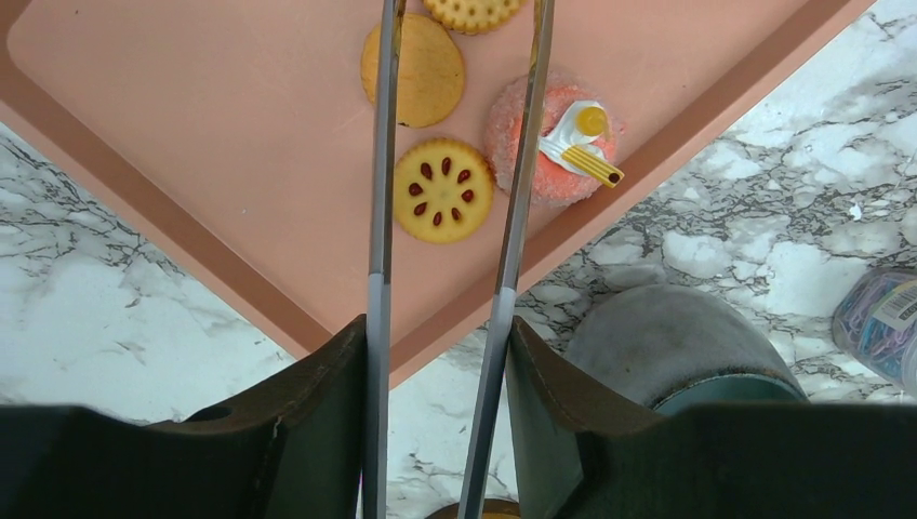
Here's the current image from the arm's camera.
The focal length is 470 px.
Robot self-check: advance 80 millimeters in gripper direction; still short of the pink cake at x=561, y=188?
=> no
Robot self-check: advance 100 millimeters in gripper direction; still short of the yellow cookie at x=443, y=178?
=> no
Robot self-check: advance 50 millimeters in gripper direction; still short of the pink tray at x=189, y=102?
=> yes
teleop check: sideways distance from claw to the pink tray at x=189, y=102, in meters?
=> left: 0.108 meters
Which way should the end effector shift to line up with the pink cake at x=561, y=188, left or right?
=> right
